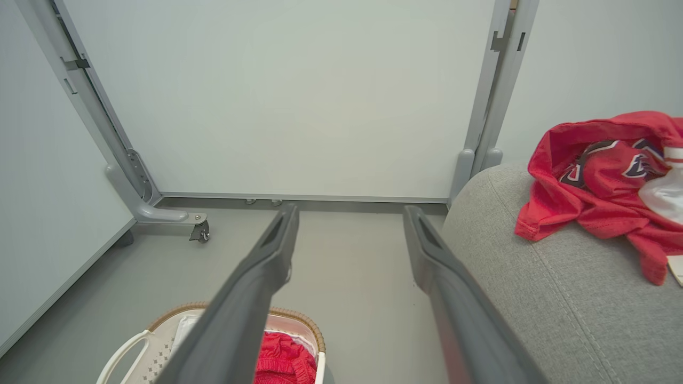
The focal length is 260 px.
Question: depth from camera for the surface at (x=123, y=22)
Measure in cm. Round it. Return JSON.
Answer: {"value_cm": 58}

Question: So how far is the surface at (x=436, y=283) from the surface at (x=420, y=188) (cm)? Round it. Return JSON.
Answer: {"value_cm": 71}

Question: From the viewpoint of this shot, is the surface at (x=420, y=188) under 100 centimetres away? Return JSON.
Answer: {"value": true}

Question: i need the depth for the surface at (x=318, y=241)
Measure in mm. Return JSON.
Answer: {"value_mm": 756}

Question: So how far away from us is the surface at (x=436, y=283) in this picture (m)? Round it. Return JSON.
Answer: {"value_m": 0.08}

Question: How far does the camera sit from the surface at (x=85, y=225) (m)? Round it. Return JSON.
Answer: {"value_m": 0.62}

